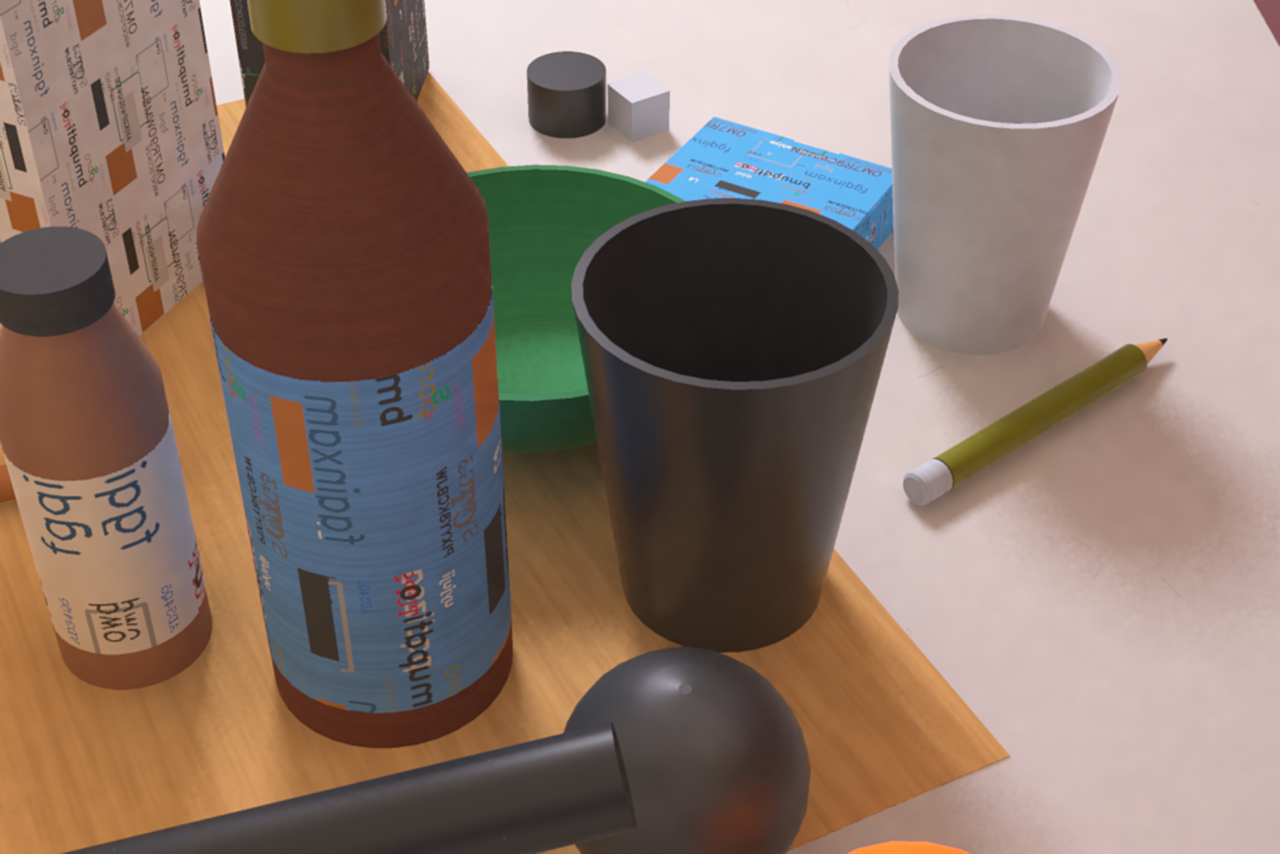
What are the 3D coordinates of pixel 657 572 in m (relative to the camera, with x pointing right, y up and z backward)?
(0.005, -0.042, -0.533)

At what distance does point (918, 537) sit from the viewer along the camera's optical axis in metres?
0.59

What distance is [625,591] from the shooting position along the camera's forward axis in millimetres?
562

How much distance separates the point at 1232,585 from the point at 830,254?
167 mm

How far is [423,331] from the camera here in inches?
17.20

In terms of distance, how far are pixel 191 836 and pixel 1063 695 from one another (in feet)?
0.90

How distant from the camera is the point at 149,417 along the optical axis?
1.609 feet

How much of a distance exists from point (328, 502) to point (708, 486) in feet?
0.33

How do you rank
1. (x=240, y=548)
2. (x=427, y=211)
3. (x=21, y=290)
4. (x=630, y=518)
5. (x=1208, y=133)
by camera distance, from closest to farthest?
(x=427, y=211)
(x=21, y=290)
(x=630, y=518)
(x=240, y=548)
(x=1208, y=133)

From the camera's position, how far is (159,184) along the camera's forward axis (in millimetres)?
652

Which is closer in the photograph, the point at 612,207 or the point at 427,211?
the point at 427,211

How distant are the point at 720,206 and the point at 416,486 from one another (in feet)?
0.43

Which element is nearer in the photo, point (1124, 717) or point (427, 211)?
point (427, 211)

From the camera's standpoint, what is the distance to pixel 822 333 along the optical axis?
0.54 meters

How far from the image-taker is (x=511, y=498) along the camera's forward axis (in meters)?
0.60

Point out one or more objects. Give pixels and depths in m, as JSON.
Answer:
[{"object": "bottle", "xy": [360, 386], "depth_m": 0.439}]

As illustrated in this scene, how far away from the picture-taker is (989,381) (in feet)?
2.13

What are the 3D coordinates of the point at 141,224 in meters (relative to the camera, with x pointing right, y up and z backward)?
(-0.174, 0.070, -0.649)
